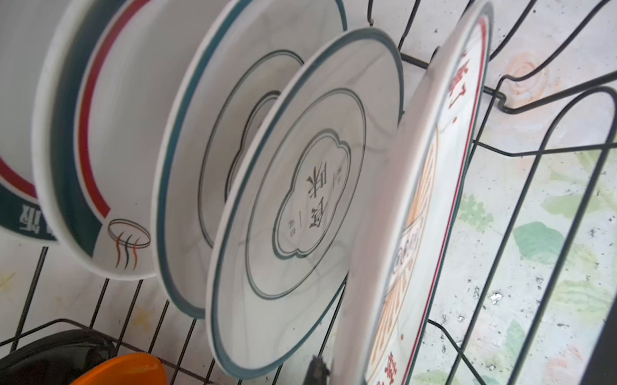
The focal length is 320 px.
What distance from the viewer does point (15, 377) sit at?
0.215m

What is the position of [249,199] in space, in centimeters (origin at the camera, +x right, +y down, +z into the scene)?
(-2.3, 0.3, 13.0)

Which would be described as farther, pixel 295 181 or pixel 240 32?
pixel 295 181

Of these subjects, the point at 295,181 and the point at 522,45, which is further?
the point at 522,45

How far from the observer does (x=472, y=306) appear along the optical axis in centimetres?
25.7

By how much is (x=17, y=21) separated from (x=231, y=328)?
151 mm

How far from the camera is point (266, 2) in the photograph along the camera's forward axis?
0.428 feet

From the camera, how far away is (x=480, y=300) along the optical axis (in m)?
0.256

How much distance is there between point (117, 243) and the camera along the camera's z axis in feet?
0.557

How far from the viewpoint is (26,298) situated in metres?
0.319

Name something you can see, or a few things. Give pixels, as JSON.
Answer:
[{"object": "orange sunburst", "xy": [433, 157]}]

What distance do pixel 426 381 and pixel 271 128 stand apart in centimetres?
25.3

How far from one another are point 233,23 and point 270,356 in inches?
6.06

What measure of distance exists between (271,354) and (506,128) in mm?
238

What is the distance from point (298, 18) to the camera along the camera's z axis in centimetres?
15.2

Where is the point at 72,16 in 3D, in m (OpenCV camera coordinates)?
(-0.076, -0.053, 0.111)

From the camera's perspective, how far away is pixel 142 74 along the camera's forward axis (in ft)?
0.493

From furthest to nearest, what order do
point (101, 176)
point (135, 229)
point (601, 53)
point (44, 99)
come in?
point (601, 53)
point (135, 229)
point (101, 176)
point (44, 99)
